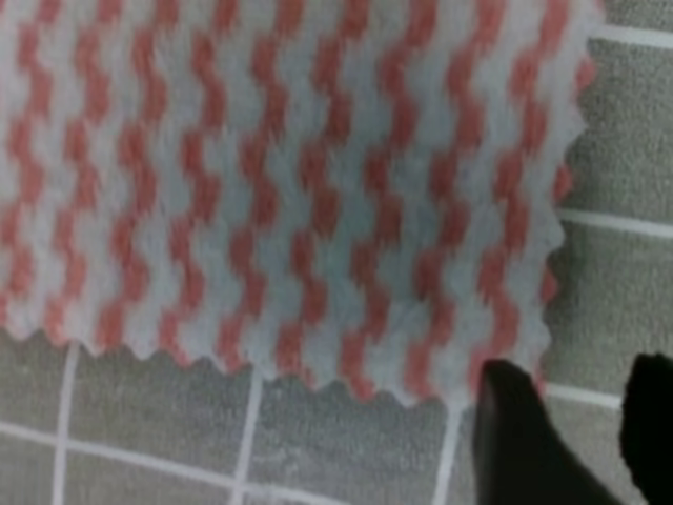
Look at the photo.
How far does point (493,357) sit from point (155,367)? Answer in millimetres. Digits only.

82

the camera and point (650,104) less than 200 mm apart?

Yes.

What's the distance from my viewpoint to point (493,357)? Answer in millimetres. Digits only.

141

what is distance between point (404,104) and point (669,163)
Answer in millimetres. Digits only.

56

Quick one: depth of point (414,226)? Answer in millimetres. Digits only.

143

